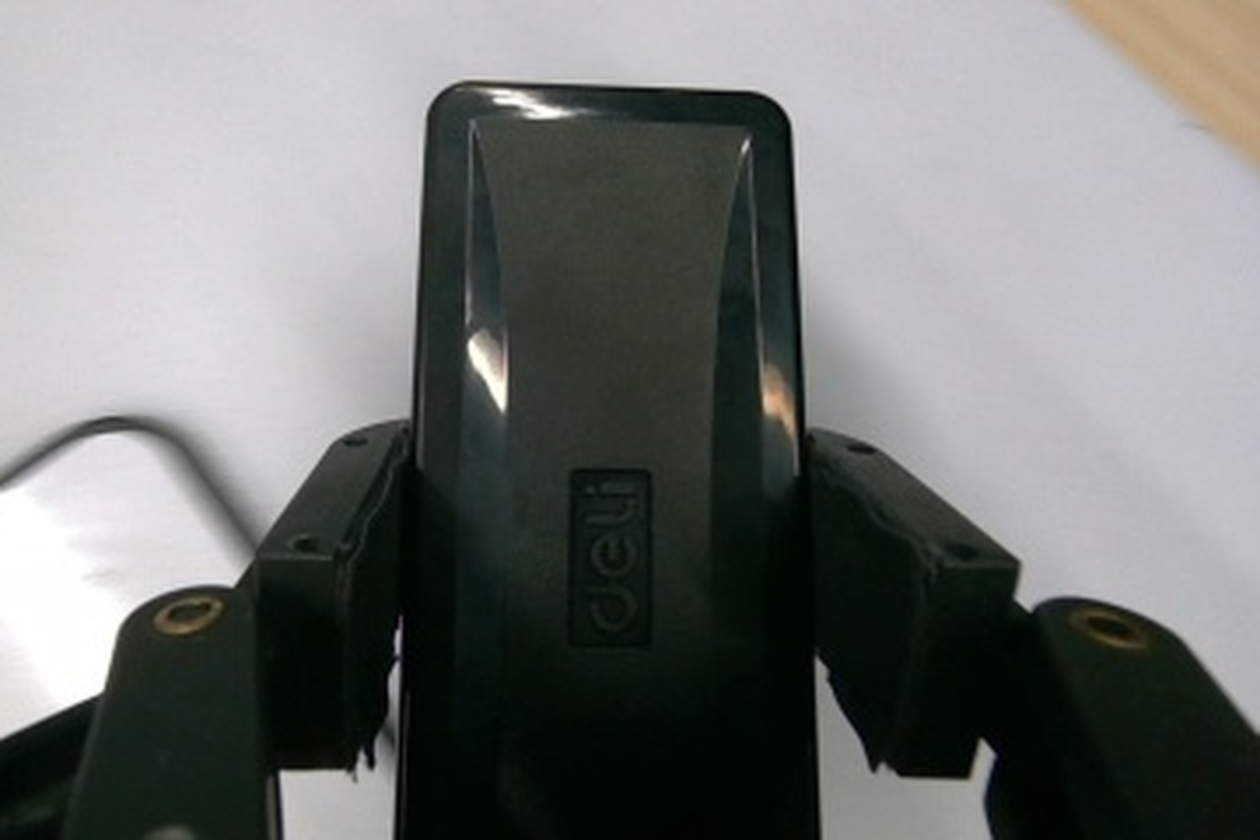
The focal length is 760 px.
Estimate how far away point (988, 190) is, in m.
0.183
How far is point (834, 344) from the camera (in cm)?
17.3
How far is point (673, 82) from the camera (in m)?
0.191
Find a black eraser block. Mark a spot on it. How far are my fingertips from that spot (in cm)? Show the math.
Where the fingertips would meet: at (580, 463), depth ≈ 11.2 cm
Black eraser block: at (603, 474), depth ≈ 7.7 cm
Ahead = object depth − fingertip depth = 7.7 − 11.2 = -3.5 cm
Right of the fingertips ≈ 0.0 cm
Down from the fingertips ≈ -0.1 cm
Distance = √(ahead² + right² + down²) = √((-3.5)² + 0.0² + (-0.1)²) = 3.5 cm
